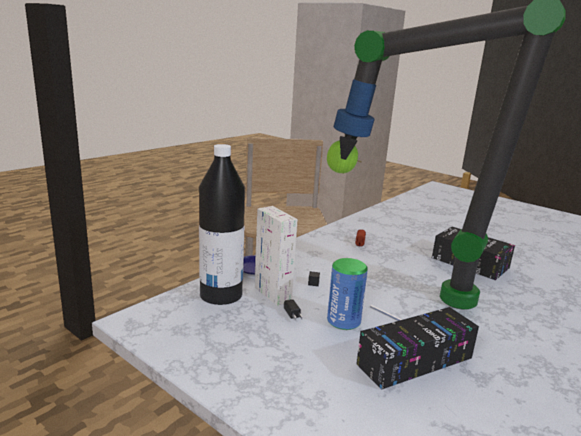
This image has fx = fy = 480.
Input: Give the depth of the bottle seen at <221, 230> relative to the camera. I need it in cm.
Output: 90.7 cm.
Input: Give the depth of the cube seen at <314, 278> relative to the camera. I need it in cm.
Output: 105.2 cm.
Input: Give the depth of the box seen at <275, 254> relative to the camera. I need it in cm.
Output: 94.3 cm.
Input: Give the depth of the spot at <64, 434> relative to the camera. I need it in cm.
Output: 172.2 cm.
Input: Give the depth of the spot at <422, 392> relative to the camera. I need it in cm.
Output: 75.4 cm.
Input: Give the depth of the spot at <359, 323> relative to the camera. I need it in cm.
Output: 90.8 cm.
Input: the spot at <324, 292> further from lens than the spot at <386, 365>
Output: Yes.
